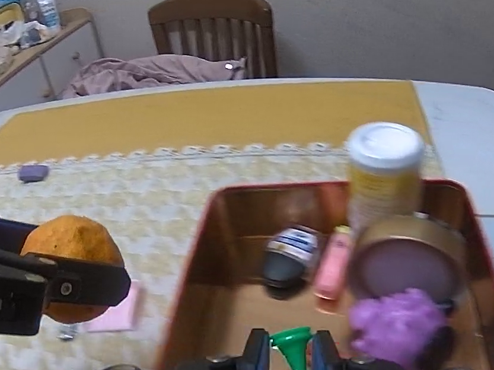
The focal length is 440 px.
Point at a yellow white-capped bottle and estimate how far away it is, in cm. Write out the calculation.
Position in the image: (385, 176)
Endpoints: (348, 182), (421, 181)
Apparent size = √((421 − 348)² + (182 − 181)²) = 73 px
Physical size ≈ 4.3 cm
Distance from the camera = focal length × physical size ÷ apparent size = 440 × 4.3 ÷ 73 = 25.9 cm
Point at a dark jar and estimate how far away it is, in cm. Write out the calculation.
Position in the image: (293, 257)
Endpoints: (274, 298), (302, 226)
Apparent size = √((302 − 274)² + (298 − 226)²) = 77 px
Physical size ≈ 5.7 cm
Distance from the camera = focal length × physical size ÷ apparent size = 440 × 5.7 ÷ 77 = 32.6 cm
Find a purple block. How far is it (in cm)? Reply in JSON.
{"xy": [35, 174], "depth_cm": 48.2}
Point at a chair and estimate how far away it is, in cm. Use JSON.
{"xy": [213, 34], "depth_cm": 117.2}
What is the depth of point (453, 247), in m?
0.24
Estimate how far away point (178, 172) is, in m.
0.46
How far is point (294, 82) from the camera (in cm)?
58.8
